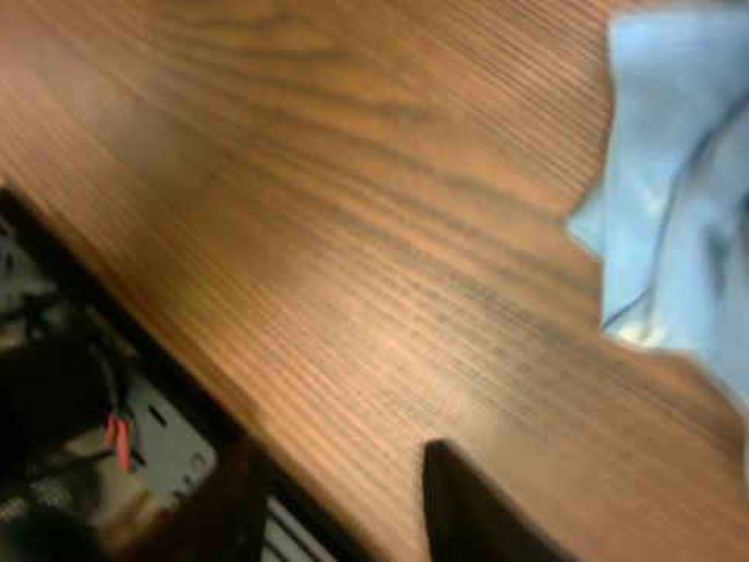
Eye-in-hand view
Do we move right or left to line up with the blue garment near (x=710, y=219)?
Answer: right
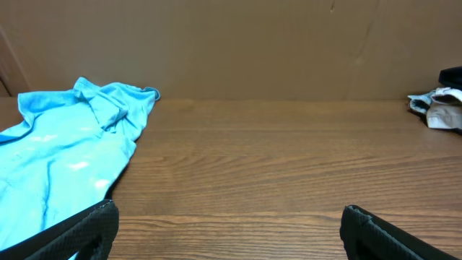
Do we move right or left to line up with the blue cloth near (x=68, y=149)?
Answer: left
